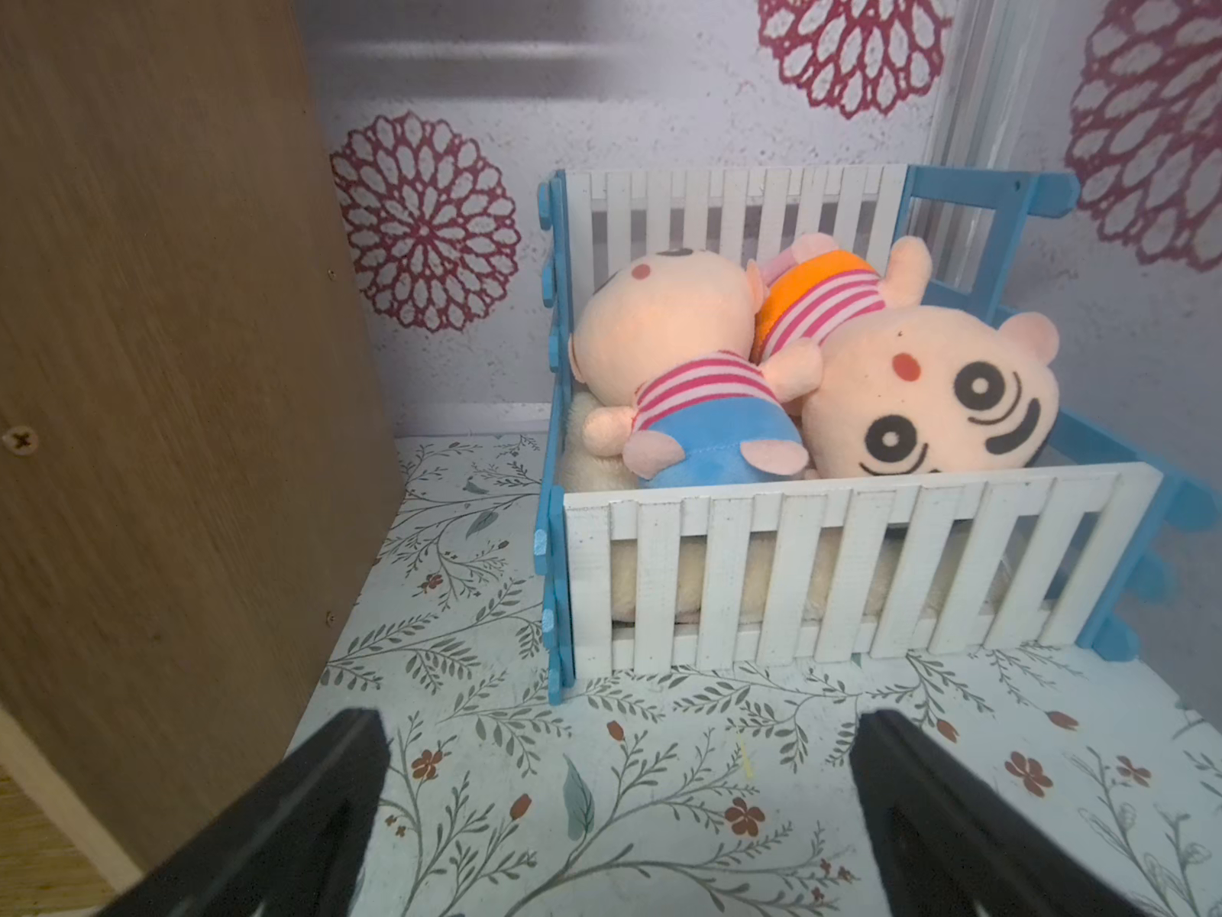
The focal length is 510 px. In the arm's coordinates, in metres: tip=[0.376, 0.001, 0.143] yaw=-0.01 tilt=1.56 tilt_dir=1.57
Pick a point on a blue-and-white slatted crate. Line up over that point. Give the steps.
Blue-and-white slatted crate: at (724, 212)
Spot straight below the gripper: below the picture
Gap right in the picture ≈ 0.080 m
Gap up in the picture ≈ 0.390 m
Picture right, in the arm's axes = (cos(yaw), sin(yaw)) = (cos(-0.01), sin(-0.01)) = (1.000, -0.010)
Picture up, in the arm's axes = (-sin(yaw), cos(yaw)) = (0.010, 1.000)
Move = gap right × picture right + gap up × picture up = 0.080 × (1.000, -0.010) + 0.390 × (0.010, 1.000) = (0.084, 0.389) m
New position = tip + move = (0.376, 0.001) + (0.084, 0.389) = (0.460, 0.390) m
Length of the move = √(0.084² + 0.389²) = 0.398 m
Already lined up (within 0.02 m)? 0.398 ≥ 0.02, so no
